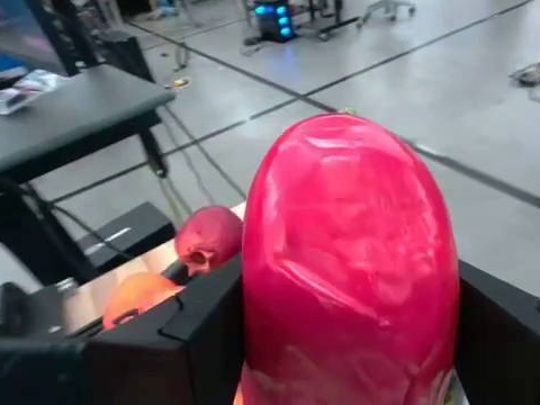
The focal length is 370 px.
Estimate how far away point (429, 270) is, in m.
0.077
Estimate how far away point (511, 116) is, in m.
2.399
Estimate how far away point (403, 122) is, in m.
2.588
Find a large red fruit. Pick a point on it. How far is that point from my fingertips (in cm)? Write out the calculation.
Where the fingertips would meet: pixel (346, 267), depth: about 10.9 cm
Large red fruit: pixel (350, 277), depth: about 7.5 cm
Ahead = object depth - fingertip depth = 7.5 - 10.9 = -3.4 cm
Right of the fingertips: about -0.2 cm
Down from the fingertips: about -0.4 cm
Total distance = sqrt(ahead^2 + right^2 + down^2) = sqrt((-3.4)^2 + (-0.2)^2 + (-0.4)^2) = 3.4 cm
